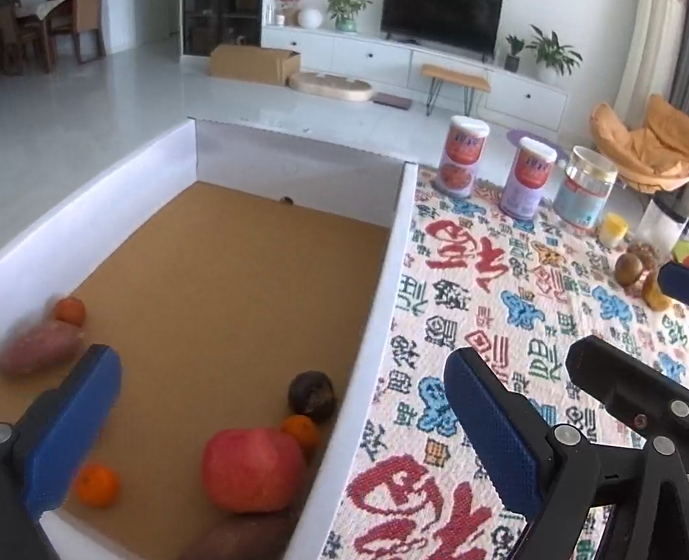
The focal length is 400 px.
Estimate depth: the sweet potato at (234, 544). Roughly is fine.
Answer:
approximately 201 mm
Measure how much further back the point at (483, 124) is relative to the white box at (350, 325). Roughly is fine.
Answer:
approximately 182 mm
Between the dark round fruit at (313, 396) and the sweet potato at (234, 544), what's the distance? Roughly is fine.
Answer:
approximately 122 mm
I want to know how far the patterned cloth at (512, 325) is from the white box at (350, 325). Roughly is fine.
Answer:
approximately 190 mm
